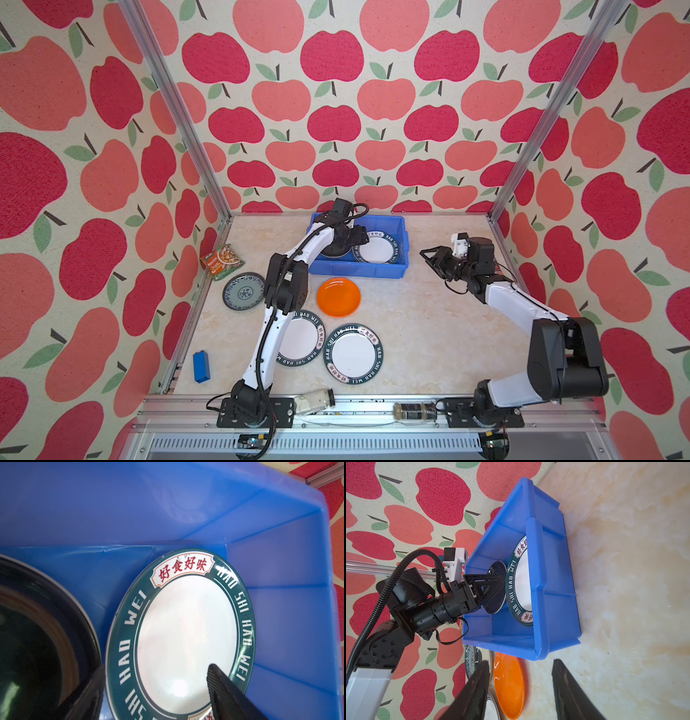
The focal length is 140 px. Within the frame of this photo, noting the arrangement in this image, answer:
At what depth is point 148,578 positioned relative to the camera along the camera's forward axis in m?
0.12

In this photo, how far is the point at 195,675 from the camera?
0.16m

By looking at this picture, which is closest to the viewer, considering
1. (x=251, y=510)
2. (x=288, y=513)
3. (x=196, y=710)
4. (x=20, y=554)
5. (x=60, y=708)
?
(x=60, y=708)

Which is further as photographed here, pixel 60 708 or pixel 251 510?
pixel 251 510

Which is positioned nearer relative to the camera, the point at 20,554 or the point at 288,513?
the point at 20,554

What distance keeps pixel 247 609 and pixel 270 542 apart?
0.07 meters

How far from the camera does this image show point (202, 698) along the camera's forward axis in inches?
6.35

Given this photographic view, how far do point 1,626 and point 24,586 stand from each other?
0.03m

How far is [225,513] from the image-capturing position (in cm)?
10.5

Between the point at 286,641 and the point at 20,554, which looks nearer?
the point at 20,554

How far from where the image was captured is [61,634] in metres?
0.09

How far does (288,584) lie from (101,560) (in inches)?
7.35

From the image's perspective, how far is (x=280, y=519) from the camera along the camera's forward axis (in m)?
0.15

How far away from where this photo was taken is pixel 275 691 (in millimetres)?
190

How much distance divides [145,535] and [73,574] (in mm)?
63

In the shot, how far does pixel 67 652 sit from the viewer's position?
8.7cm

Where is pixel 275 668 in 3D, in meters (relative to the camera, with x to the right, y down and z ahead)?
(0.121, 0.086, 0.187)

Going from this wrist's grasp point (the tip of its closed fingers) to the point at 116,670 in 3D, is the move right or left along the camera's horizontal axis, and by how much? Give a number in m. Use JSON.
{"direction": "left", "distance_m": 0.030}

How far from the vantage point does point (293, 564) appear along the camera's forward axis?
0.516 feet

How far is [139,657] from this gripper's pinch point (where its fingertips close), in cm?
3.3

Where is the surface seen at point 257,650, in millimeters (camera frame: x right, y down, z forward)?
(108, 71, 201)

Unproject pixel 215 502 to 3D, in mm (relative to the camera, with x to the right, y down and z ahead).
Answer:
(25, -49, 88)

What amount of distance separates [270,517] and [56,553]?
0.18 metres

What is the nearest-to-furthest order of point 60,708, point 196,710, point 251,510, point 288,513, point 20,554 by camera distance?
1. point 60,708
2. point 20,554
3. point 251,510
4. point 288,513
5. point 196,710

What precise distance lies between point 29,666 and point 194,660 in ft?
0.45

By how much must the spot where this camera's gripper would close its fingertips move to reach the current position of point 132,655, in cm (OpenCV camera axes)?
(-2.2, -0.1, 2.0)

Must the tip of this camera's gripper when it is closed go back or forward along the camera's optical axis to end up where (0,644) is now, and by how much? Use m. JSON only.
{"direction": "back", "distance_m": 0.021}
